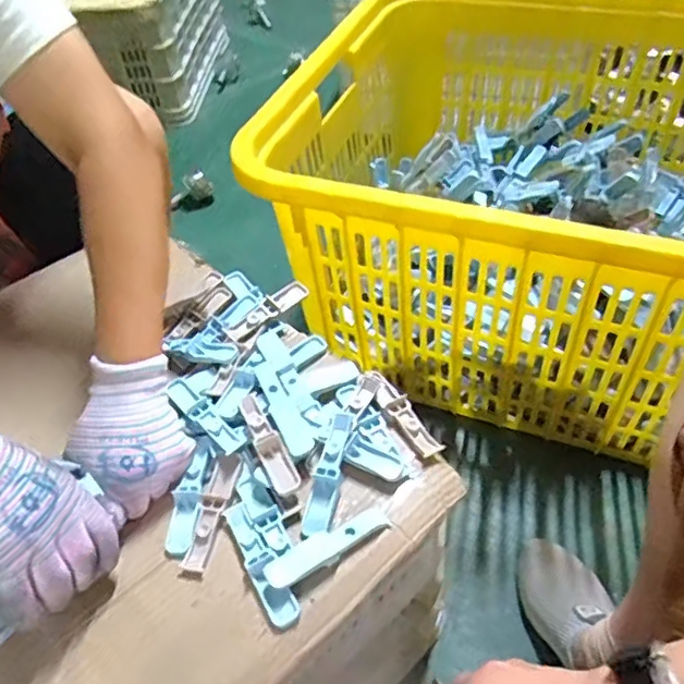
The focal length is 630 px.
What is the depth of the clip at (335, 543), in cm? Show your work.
Opposite edges: (267, 581), (384, 512)
True span: about 9.8 cm
Span in pixels = sqrt((384 - 267)^2 + (581 - 512)^2) = 136 px
Distance = focal length * true span / span in pixels = 630 * 9.8 / 136 = 45.4 cm
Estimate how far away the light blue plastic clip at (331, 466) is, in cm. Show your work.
Opposite edges: (343, 411), (312, 536)
True span: about 10.1 cm
Span in pixels = sqrt((343 - 312)^2 + (536 - 411)^2) = 129 px
Distance = focal length * true span / span in pixels = 630 * 10.1 / 129 = 49.3 cm
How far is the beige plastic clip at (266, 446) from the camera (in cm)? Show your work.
Opposite edges: (244, 398), (293, 495)
True span: about 8.5 cm
Span in pixels = sqrt((293 - 244)^2 + (495 - 398)^2) = 109 px
Distance = focal length * true span / span in pixels = 630 * 8.5 / 109 = 49.1 cm
